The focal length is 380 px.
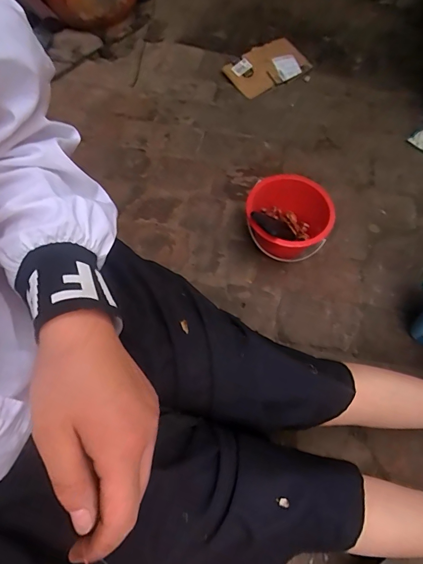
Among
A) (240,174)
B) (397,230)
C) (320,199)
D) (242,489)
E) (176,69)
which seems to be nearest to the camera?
(242,489)

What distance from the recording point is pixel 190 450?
0.424m

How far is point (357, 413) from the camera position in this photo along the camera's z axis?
0.592 meters

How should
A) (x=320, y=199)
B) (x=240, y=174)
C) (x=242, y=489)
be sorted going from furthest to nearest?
(x=240, y=174) → (x=320, y=199) → (x=242, y=489)

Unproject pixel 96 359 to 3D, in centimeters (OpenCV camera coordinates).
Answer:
(-7.1, 4.7, 23.2)

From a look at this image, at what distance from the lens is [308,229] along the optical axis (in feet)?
2.752

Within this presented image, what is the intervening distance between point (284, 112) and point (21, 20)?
3.416ft

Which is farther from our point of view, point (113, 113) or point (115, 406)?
point (113, 113)

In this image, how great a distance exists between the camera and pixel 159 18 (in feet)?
4.304

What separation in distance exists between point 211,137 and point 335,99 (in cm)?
36.9

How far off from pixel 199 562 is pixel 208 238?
633mm

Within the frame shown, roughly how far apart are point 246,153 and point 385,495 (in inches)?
32.40

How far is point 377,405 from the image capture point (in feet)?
1.940

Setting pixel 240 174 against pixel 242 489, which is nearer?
pixel 242 489

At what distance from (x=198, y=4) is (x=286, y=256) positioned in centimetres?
103.7

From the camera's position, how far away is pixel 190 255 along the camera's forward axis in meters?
0.898

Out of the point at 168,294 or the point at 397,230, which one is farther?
the point at 397,230

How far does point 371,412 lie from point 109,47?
132.5 cm

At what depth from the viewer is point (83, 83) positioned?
1176mm

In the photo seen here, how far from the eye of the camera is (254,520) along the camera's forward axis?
0.434m

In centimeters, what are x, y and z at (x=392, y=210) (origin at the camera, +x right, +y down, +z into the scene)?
(43.4, -17.1, 90.4)

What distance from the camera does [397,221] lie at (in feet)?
2.905

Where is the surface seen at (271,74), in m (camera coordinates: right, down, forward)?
(0.180, -0.619, 1.123)
